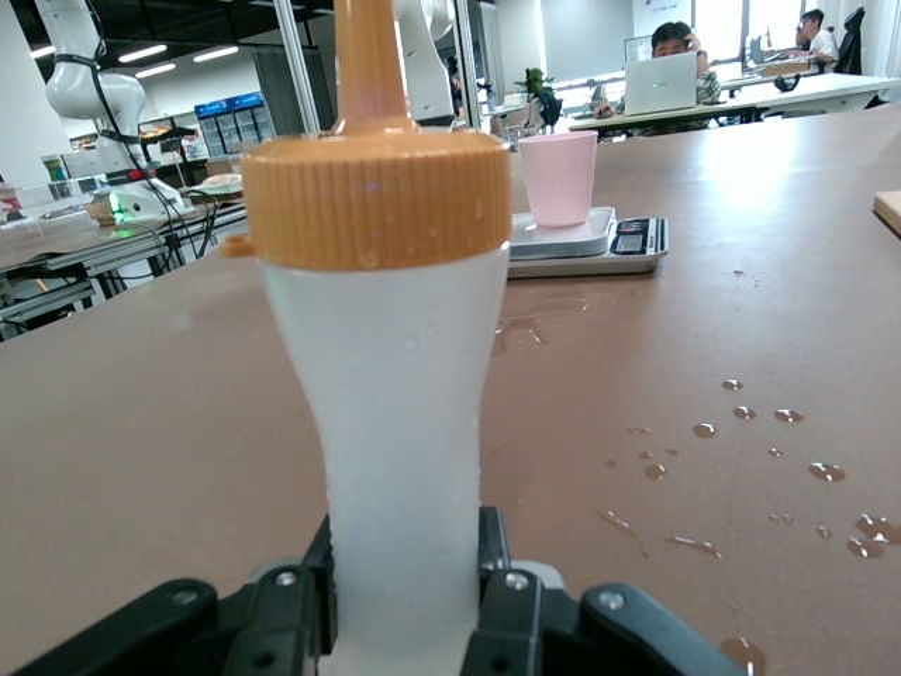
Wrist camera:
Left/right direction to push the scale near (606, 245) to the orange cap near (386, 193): left.
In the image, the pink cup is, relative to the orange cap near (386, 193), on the right.
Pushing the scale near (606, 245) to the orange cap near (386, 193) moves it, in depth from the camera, closer
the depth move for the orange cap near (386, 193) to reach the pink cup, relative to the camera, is farther
